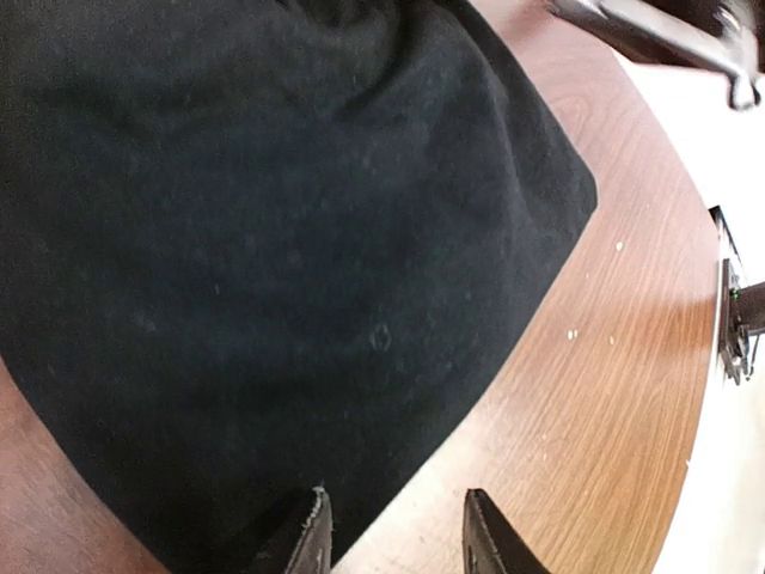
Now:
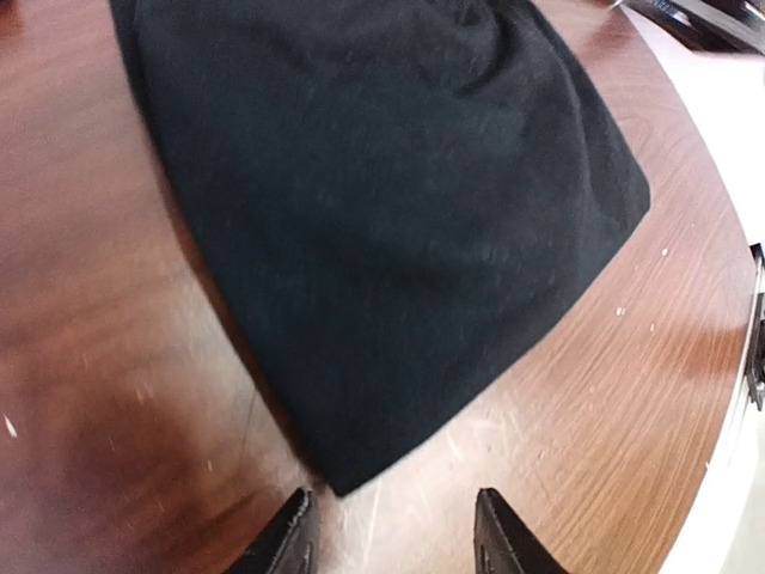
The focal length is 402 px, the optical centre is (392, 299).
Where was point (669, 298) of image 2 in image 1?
[629, 298]
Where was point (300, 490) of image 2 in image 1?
on the gripper
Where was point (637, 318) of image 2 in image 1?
[593, 335]
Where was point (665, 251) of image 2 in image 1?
[619, 245]
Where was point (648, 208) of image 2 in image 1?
[595, 206]
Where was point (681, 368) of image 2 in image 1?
[650, 373]
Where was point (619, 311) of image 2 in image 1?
[571, 334]
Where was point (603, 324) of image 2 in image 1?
[552, 357]
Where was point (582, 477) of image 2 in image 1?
[543, 531]
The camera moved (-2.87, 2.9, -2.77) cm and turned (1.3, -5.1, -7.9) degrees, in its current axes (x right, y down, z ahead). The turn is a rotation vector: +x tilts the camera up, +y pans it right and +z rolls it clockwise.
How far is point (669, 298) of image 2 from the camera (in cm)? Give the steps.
In image 1: (629, 298)
Lens distortion: too large to triangulate
Estimated depth ≈ 25.2 cm
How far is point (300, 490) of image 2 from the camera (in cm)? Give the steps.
In image 1: it moves with the camera, so can't triangulate
Estimated depth ≈ 8.8 cm
